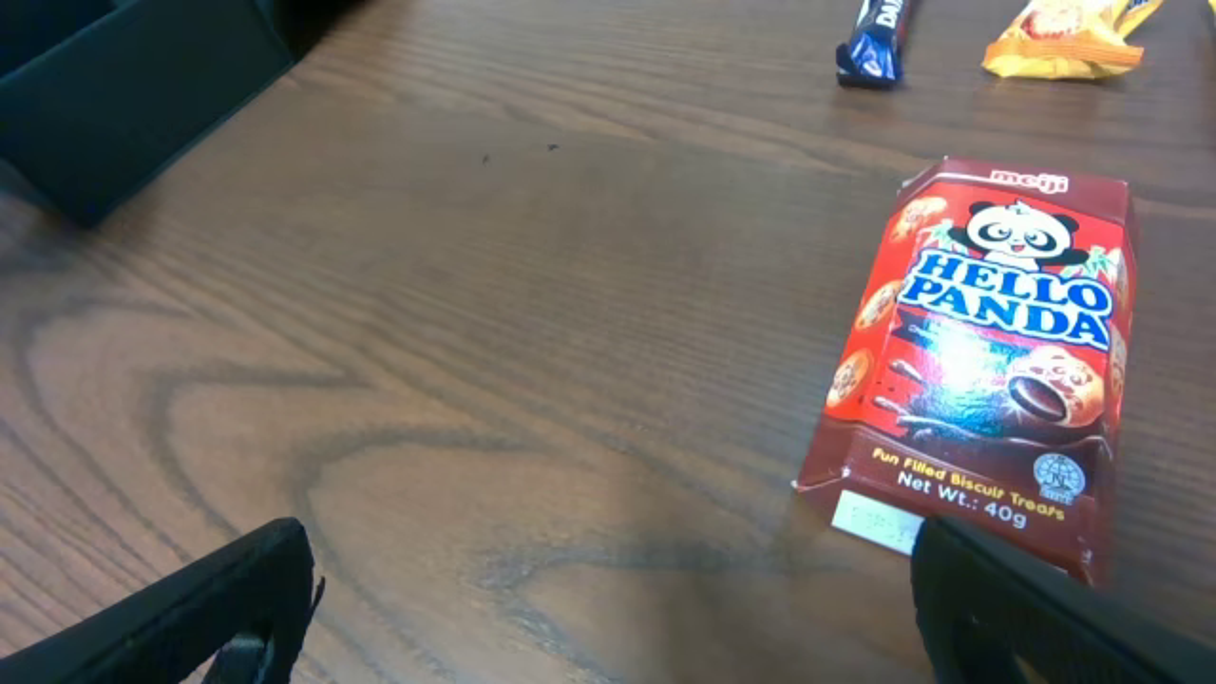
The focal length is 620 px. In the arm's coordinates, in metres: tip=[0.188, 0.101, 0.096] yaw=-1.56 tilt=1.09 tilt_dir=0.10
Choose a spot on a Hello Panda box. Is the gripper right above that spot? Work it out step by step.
Hello Panda box: pixel (969, 428)
Going straight down, the gripper lands at: (665, 680)
Gap right in the picture ≈ 0.090 m
Gap up in the picture ≈ 0.053 m
Picture right, in the arm's axes = (cos(yaw), sin(yaw)) = (cos(-1.56), sin(-1.56)) = (0.011, -1.000)
Picture up, in the arm's axes = (-sin(yaw), cos(yaw)) = (1.000, 0.011)
Move = gap right · picture right + gap up · picture up = 0.090 · (0.011, -1.000) + 0.053 · (1.000, 0.011) = (0.054, -0.089) m
New position = tip + move = (0.188, 0.101) + (0.054, -0.089) = (0.242, 0.012) m
Distance to move = √(0.054² + (-0.089)²) = 0.104 m
Lined up (within 0.02 m)? 0.104 ≥ 0.02, so no
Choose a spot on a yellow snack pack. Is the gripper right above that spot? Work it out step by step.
Yellow snack pack: pixel (1061, 40)
Going straight down, the gripper lands at: (665, 680)
Gap right in the picture ≈ 0.205 m
Gap up in the picture ≈ 0.261 m
Picture right, in the arm's axes = (cos(yaw), sin(yaw)) = (cos(-1.56), sin(-1.56)) = (0.011, -1.000)
Picture up, in the arm's axes = (-sin(yaw), cos(yaw)) = (1.000, 0.011)
Move = gap right · picture right + gap up · picture up = 0.205 · (0.011, -1.000) + 0.261 · (1.000, 0.011) = (0.263, -0.202) m
New position = tip + move = (0.188, 0.101) + (0.263, -0.202) = (0.451, -0.101) m
Distance to move = √(0.263² + (-0.202)²) = 0.332 m
Lined up (within 0.02 m)? 0.332 ≥ 0.02, so no
